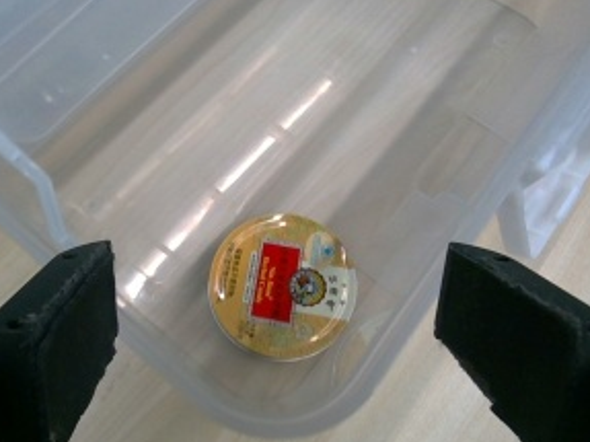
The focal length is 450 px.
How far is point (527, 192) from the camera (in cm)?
16.1
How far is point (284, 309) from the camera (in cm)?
20.6
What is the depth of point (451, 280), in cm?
9.4
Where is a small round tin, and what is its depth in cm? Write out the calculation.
Position in the image: (282, 284)
Opposite edges: (211, 278), (354, 296)
Span in the image = sqrt((354 - 211)**2 + (296 - 278)**2) = 144 px
Real span ~ 6.7 cm
Depth = focal length * real span / span in the image = 450 * 6.7 / 144 = 20.9 cm
